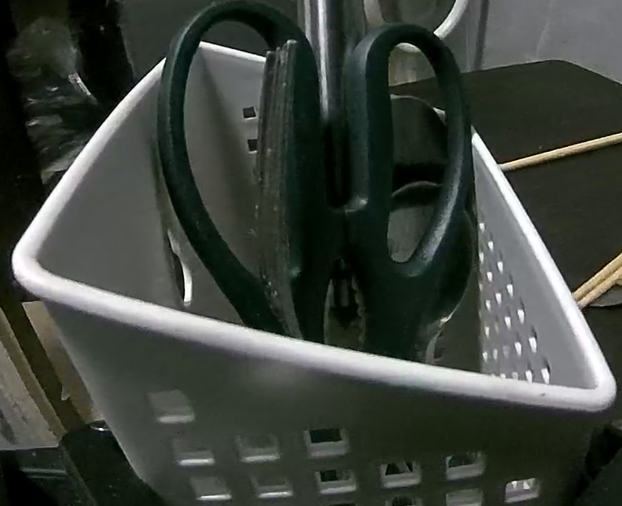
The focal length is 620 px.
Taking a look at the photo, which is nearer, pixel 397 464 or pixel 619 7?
pixel 397 464

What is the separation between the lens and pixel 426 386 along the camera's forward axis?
0.075 meters

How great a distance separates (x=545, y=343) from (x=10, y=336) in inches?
41.77

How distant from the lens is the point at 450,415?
0.077m

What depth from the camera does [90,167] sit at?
9.9 cm

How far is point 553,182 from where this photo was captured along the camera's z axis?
0.428 meters

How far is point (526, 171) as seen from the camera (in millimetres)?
448

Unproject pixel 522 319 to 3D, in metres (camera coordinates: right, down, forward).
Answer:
(0.043, 0.014, 0.121)

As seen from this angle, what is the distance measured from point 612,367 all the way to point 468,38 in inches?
28.37

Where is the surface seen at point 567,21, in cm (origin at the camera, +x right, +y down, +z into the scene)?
(30.0, -27.6, 65.5)

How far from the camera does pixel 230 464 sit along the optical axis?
0.282 ft

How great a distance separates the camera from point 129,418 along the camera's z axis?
8.2cm

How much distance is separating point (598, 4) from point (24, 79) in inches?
61.52

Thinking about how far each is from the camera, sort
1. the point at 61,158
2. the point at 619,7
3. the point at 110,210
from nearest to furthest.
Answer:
1. the point at 110,210
2. the point at 619,7
3. the point at 61,158

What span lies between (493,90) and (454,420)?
0.591 m

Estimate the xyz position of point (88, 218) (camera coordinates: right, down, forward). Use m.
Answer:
(-0.036, -0.005, 0.095)

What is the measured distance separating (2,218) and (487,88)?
1.458 meters

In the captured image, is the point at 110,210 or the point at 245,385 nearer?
the point at 245,385

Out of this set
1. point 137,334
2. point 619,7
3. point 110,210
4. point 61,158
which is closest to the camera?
point 137,334

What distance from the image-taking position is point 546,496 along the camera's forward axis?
0.087 m

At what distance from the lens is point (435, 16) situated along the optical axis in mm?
856
